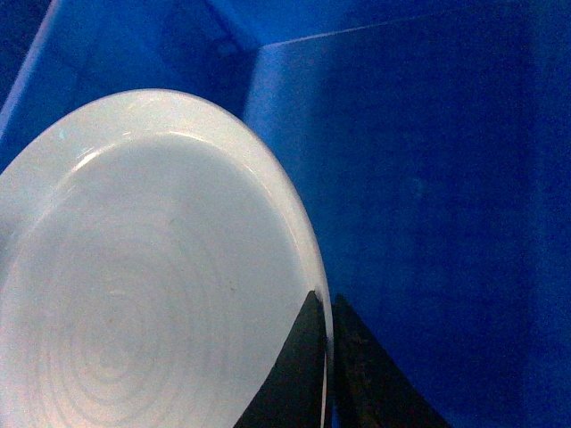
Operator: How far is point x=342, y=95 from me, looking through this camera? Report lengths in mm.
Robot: 332
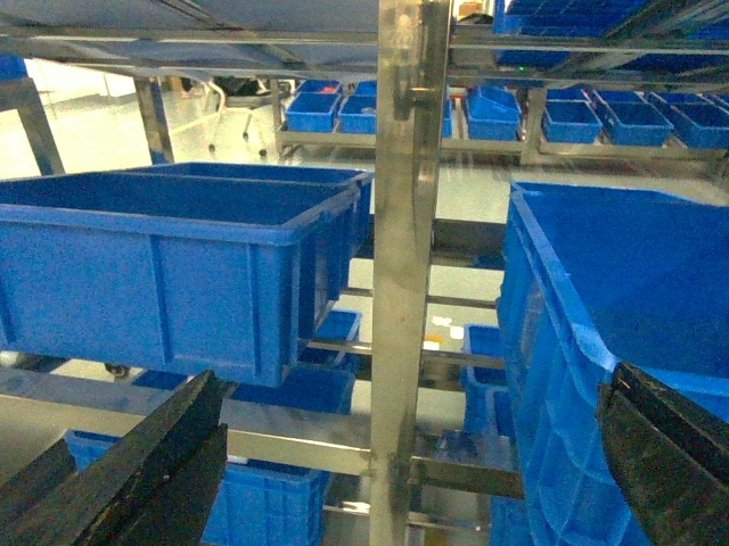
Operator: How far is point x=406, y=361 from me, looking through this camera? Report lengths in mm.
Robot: 358
